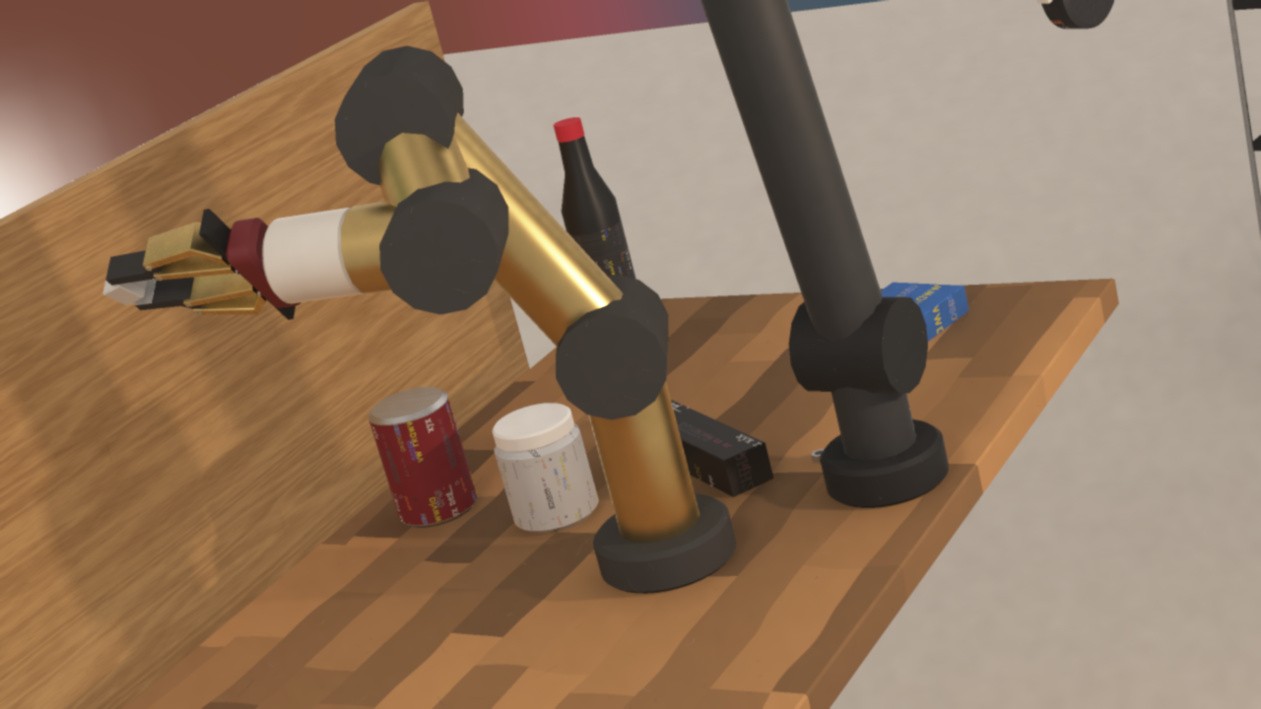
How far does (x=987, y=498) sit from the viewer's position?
3.36 m

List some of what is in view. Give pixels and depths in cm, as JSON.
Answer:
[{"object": "jar", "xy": [544, 468], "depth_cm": 180.7}]

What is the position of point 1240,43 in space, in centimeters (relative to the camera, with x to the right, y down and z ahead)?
(155.8, -79.3, 539.8)

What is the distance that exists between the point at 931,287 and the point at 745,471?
15.00 inches

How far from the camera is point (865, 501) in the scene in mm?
1725

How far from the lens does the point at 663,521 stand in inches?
66.13

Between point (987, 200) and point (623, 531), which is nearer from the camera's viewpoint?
point (623, 531)

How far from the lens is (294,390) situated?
212.5cm

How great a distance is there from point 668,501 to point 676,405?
274 mm

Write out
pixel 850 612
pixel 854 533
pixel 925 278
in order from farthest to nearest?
pixel 925 278, pixel 854 533, pixel 850 612

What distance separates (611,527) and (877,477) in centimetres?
22.0

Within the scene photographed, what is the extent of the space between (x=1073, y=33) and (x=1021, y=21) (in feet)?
0.99

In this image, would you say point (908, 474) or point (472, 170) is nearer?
point (472, 170)

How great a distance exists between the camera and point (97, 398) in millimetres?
1894

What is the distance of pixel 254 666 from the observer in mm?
1732

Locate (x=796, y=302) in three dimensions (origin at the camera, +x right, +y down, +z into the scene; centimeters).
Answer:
(17.5, -5.4, 222.4)

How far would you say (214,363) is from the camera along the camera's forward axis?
6.647 ft

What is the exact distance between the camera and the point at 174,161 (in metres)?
1.99
